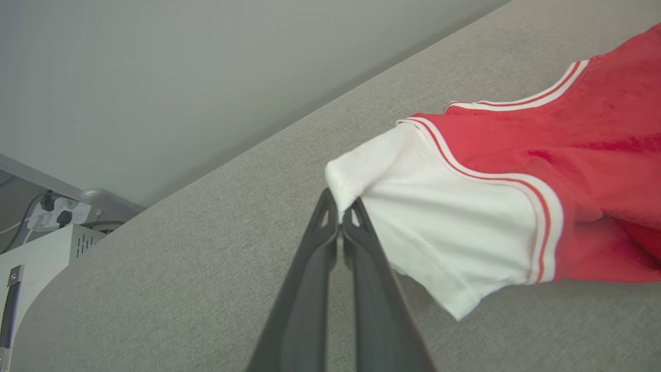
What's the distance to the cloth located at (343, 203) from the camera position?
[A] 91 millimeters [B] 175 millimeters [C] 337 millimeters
A
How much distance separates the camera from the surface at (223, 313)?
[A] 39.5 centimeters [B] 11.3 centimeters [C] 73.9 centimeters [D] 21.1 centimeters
D
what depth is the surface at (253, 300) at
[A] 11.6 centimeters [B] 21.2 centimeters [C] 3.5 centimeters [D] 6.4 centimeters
B
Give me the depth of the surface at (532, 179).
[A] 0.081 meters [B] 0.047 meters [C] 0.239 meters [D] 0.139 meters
D
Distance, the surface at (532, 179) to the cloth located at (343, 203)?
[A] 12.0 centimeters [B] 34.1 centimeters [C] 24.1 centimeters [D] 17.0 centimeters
A
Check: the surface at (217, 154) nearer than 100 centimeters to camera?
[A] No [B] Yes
B
